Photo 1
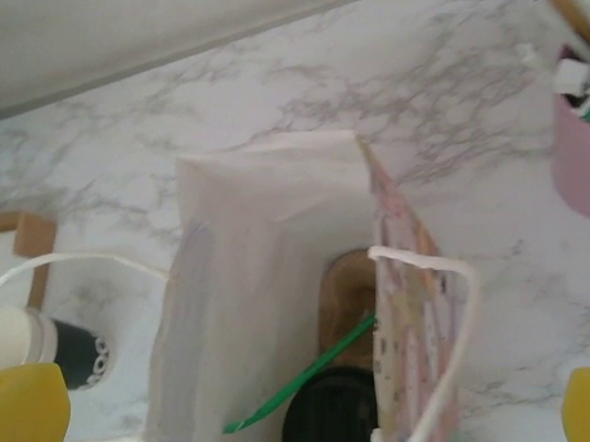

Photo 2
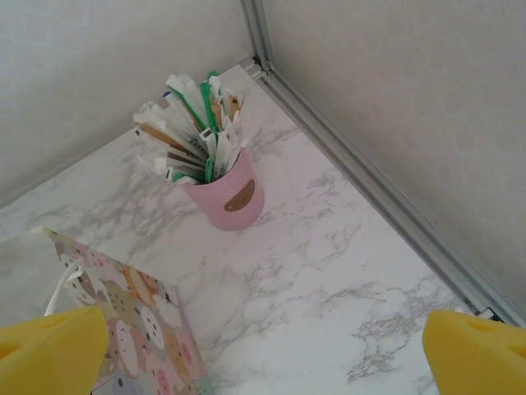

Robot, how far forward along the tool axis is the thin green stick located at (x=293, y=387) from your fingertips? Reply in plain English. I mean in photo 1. 185 millimetres in the pointing direction.
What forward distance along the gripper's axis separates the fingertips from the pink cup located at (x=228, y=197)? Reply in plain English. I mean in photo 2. 328 millimetres ahead.
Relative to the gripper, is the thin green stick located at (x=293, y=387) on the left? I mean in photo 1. Yes
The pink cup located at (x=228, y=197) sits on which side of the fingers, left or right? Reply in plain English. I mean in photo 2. Left, I think.
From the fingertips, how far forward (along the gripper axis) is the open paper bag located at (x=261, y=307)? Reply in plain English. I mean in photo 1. Estimated 231 millimetres.
